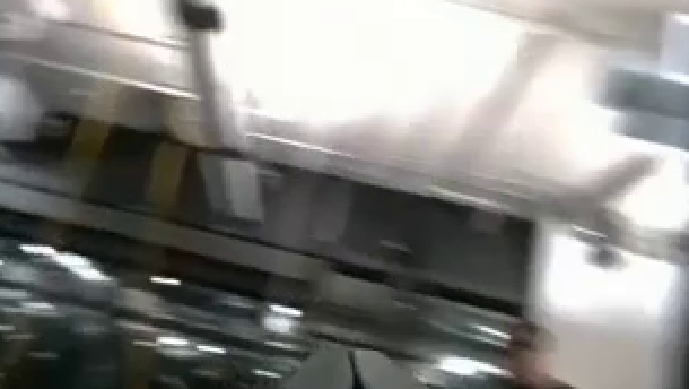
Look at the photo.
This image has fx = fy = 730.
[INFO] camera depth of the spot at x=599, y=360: 4.24 m
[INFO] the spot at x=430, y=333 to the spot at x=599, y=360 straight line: 1.00 m
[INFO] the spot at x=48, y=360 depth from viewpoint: 4.40 m
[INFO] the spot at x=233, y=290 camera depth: 4.66 m
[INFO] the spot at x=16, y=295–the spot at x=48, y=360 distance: 0.49 m
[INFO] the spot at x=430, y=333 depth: 4.63 m
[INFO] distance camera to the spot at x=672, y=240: 4.38 m
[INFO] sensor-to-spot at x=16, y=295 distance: 4.53 m
